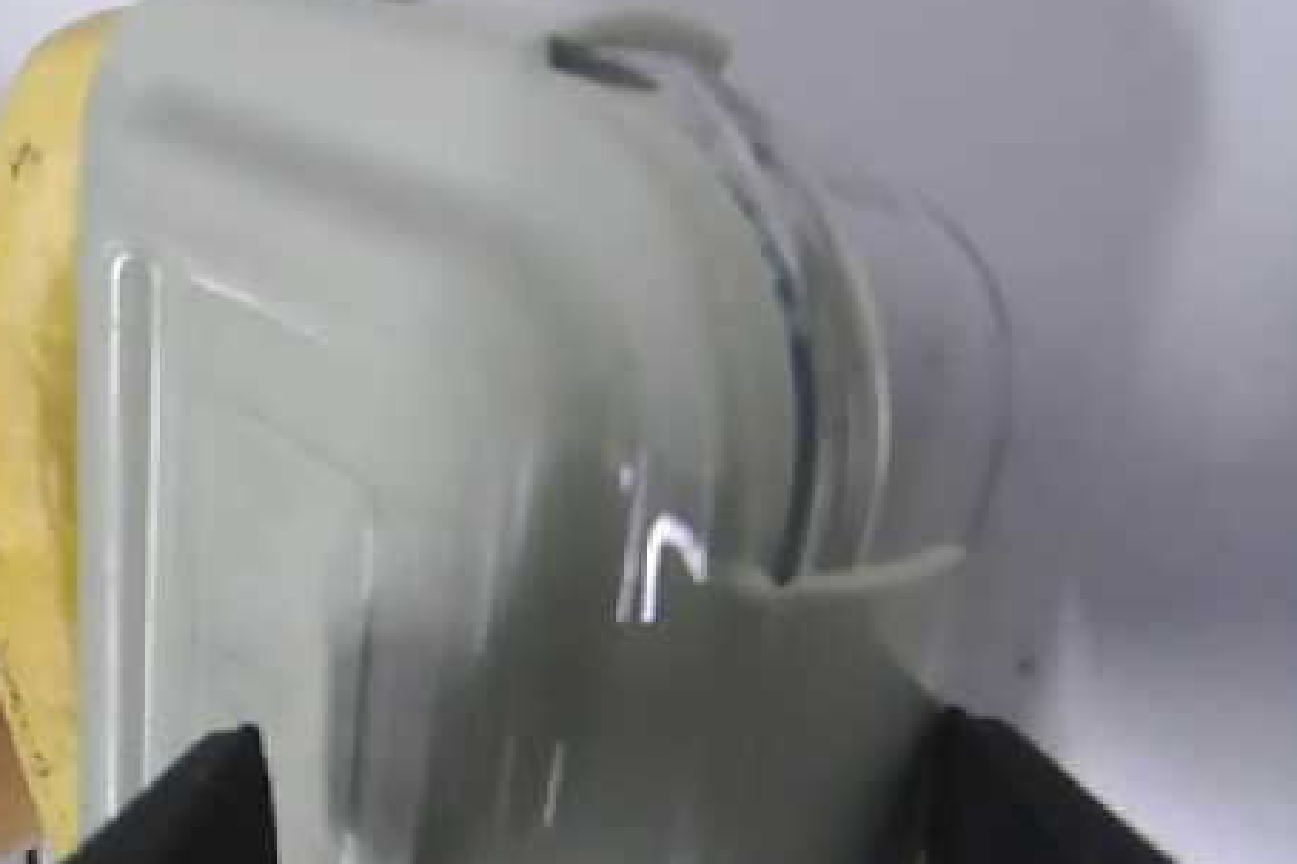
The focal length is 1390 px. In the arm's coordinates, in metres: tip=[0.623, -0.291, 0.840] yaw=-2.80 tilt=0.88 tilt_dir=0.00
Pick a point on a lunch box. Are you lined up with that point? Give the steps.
Lunch box: pixel (517, 662)
Spot straight below the gripper: (594, 817)
Error right in the image ≈ 0.005 m (measured parallel to the ground, though from here the point appears left of the landing spot)
Error up in the image ≈ 0.017 m
Image right, in the arm's axes = (cos(yaw), sin(yaw)) = (cos(-2.80), sin(-2.80)) = (-0.942, -0.335)
Image up, in the arm's axes = (-sin(yaw), cos(yaw)) = (0.335, -0.942)
Move = error right * image right + error up * image up = 0.005 * (-0.942, -0.335) + 0.017 * (0.335, -0.942) = (0.001, -0.018) m
Target = tip + move = (0.623, -0.291) + (0.001, -0.018) = (0.624, -0.309) m
Distance to move = sqrt(0.001^2 + (-0.018)^2) = 0.018 m
Lined up (within 0.02 m)? 0.018 < 0.02, so yes
